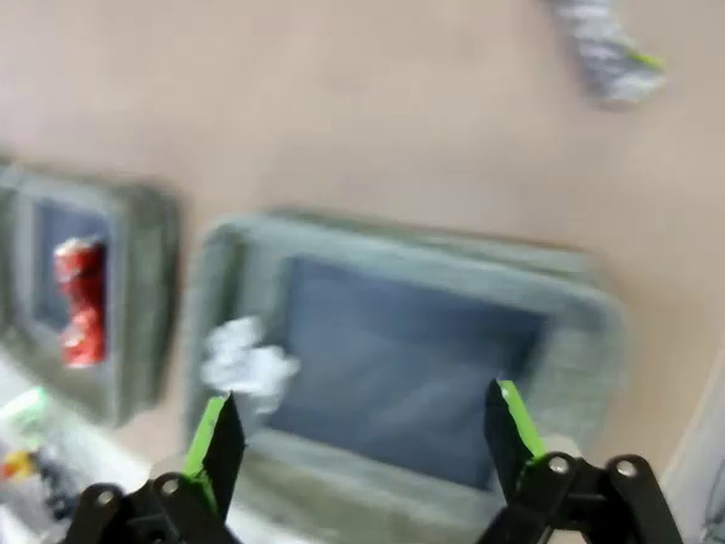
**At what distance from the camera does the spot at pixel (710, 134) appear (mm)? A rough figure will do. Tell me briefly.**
Depth: 244 mm.

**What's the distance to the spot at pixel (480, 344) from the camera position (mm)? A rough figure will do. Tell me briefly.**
About 314 mm from the camera.

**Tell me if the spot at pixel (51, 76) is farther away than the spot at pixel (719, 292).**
Yep

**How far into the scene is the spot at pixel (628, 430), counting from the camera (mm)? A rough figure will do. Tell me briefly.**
294 mm.

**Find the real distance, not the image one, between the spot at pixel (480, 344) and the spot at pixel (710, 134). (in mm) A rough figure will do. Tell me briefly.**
235 mm

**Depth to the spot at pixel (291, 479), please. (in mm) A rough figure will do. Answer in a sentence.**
The camera is 352 mm from the spot at pixel (291, 479).

